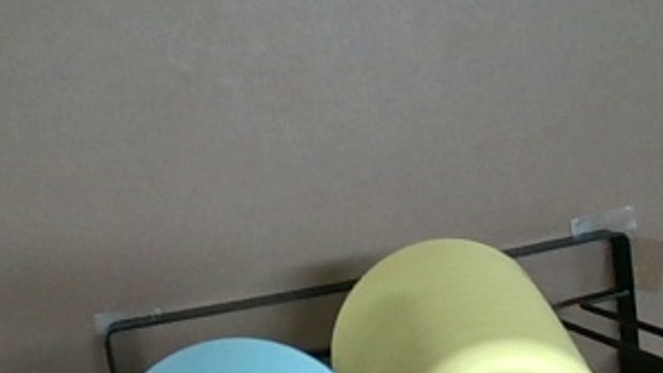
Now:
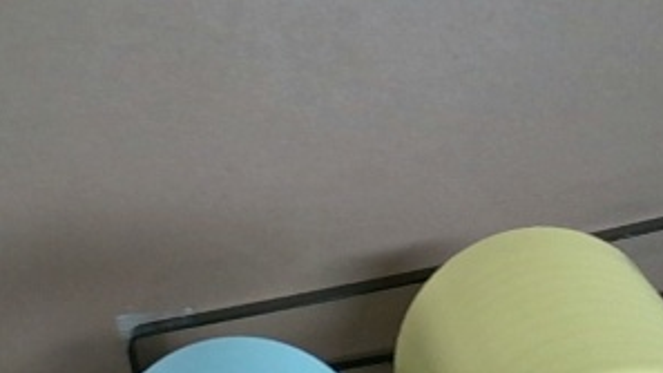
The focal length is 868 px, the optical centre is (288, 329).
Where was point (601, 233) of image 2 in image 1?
[508, 250]
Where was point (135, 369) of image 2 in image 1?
[111, 363]
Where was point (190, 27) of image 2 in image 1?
[165, 70]
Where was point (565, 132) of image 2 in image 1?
[478, 166]
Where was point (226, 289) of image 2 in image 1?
[190, 292]
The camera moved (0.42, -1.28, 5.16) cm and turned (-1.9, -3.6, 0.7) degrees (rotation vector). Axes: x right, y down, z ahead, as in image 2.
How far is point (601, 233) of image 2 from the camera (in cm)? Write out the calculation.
Same point in image 1: (508, 250)
Lens distortion: small
With the camera's turn undone = (508, 250) rotated by (1.9, 3.6, -0.7) degrees = (567, 216)
Disparity in x = 567 - 601 = -34 px
Pixels from centre = 567 - 288 = 279 px
Depth = (focal length * move right - pixels from centre * move ahead) / disparity = (868 * 0.42 - 279 * 5.16) / (-34) = (364.56 - 1439.64) / (-34) = -1075.08 / (-34) = 31.6 cm
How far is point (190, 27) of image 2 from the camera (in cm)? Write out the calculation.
Same point in image 1: (165, 70)
Lens distortion: small
With the camera's turn undone = (165, 70) rotated by (1.9, 3.6, -0.7) degrees = (216, 41)
Disparity in x = 216 - 190 = 26 px
Pixels from centre = 216 - 288 = -72 px
Depth = (focal length * move right - pixels from centre * move ahead) / disparity = (868 * 0.42 - (-72) * 5.16) / 26 = (364.56 - (-371.52)) / 26 = 736.08 / 26 = 28.3 cm
